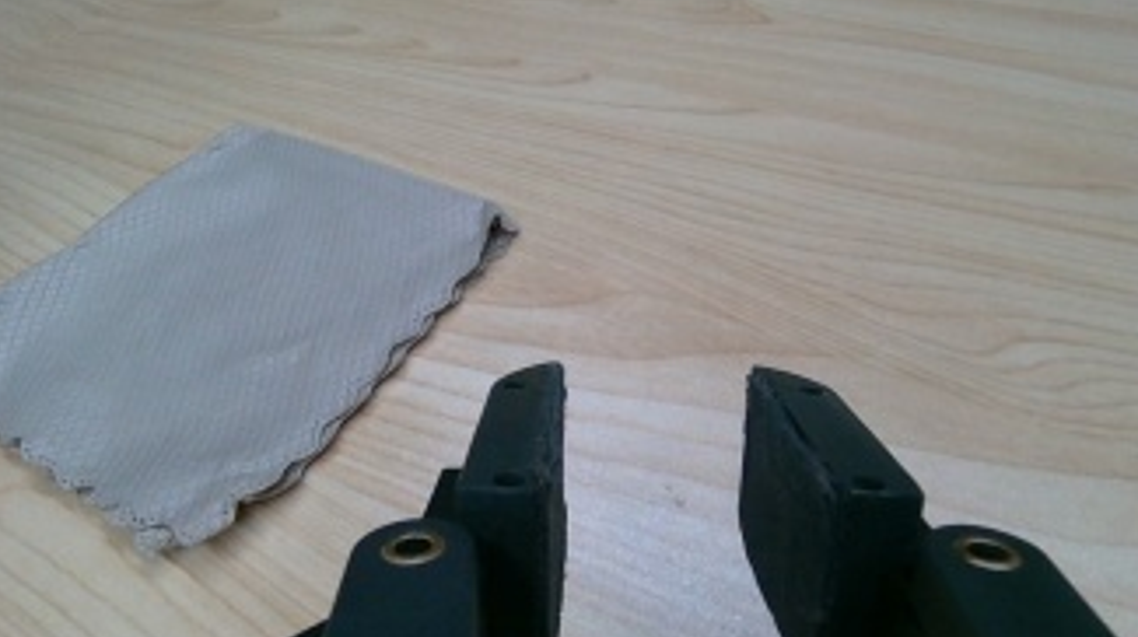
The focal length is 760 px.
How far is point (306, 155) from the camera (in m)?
0.268
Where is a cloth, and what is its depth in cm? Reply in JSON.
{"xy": [169, 362], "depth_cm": 20.9}
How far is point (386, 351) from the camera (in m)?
0.204
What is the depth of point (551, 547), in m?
0.081
